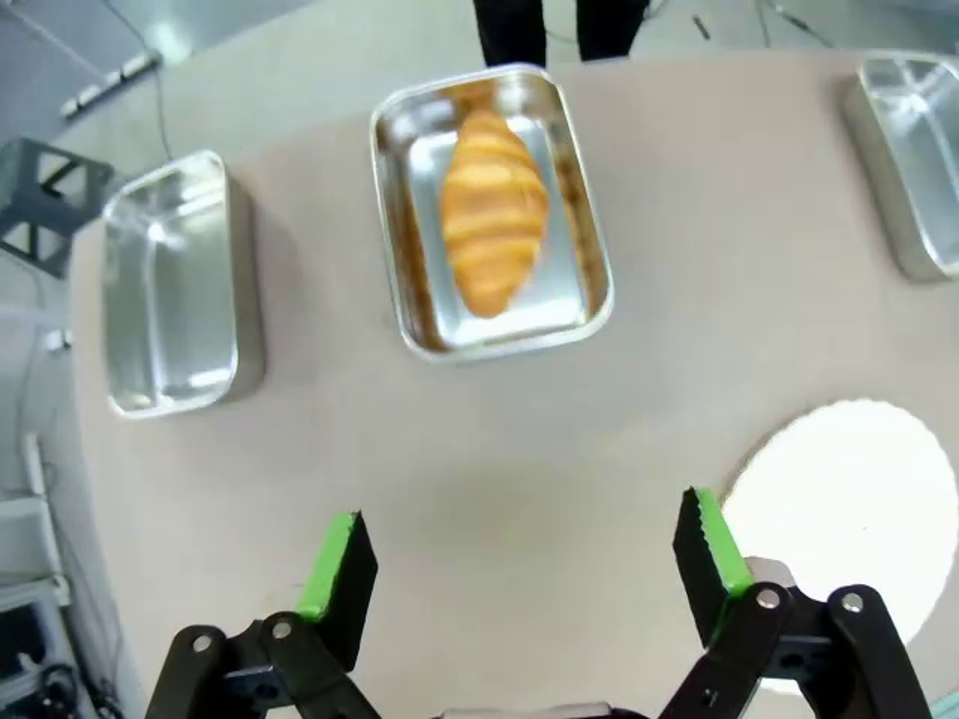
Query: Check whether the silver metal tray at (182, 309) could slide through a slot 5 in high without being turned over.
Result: yes
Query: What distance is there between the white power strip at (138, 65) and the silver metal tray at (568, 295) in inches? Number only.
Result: 81.2
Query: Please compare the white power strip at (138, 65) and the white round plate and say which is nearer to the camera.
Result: white round plate
